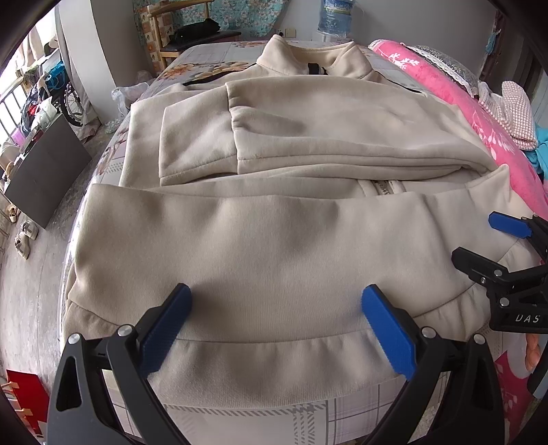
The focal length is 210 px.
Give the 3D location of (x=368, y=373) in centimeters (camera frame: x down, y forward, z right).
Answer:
(7.4, 8.2, 4.9)

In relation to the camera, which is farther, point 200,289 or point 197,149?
point 197,149

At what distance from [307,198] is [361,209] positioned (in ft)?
0.126

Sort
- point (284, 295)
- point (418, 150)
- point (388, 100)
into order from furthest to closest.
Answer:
point (388, 100)
point (418, 150)
point (284, 295)

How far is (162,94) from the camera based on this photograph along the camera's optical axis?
210 mm

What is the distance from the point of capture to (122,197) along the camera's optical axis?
0.358 feet

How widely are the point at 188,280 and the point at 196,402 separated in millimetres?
68

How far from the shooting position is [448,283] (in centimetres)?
10.4

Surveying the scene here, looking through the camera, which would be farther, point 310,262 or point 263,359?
point 310,262

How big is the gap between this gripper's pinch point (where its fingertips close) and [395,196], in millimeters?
105

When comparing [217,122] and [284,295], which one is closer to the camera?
[284,295]

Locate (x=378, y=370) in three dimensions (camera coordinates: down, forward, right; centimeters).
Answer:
(7.4, 8.3, 5.5)

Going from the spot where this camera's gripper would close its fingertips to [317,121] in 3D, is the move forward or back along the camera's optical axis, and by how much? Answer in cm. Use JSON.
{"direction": "forward", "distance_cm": 5.3}

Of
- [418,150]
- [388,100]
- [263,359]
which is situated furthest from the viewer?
[388,100]

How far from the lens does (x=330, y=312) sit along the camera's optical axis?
0.105 metres

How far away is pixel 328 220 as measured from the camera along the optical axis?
5.02 inches

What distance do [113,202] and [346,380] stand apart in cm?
17.0

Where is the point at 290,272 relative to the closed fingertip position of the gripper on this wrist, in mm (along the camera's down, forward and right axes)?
(-11, -13, 10)

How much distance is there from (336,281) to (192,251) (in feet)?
0.276

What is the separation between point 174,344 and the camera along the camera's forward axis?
91 millimetres

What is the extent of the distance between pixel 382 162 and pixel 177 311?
0.168 meters

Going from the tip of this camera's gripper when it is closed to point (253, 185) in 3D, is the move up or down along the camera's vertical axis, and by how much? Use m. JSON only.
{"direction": "up", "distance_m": 0.063}

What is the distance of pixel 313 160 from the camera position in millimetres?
142

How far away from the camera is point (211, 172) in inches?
5.72

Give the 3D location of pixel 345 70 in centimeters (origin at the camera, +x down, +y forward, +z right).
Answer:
(-24.4, 23.9, 10.9)

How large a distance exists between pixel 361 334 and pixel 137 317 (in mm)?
125

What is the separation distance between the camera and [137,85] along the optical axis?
2.949ft
